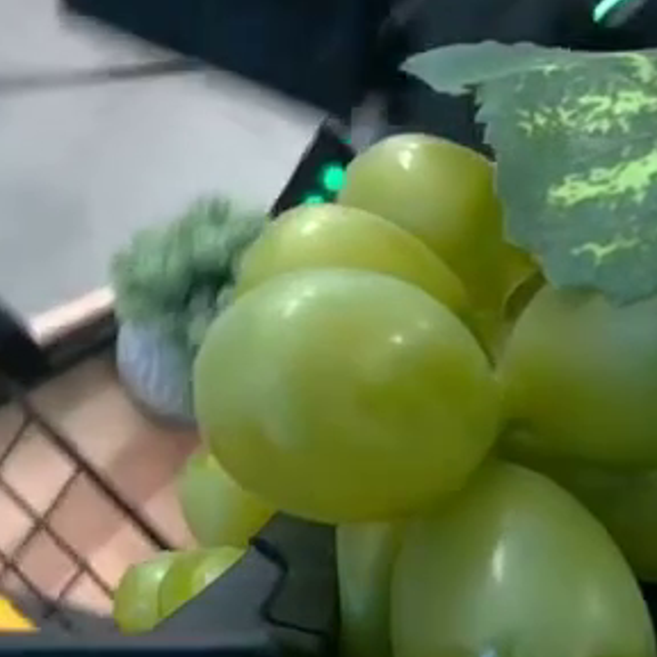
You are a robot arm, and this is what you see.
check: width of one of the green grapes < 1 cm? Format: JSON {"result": false}
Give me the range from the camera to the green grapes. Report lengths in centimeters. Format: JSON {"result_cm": 6.8}
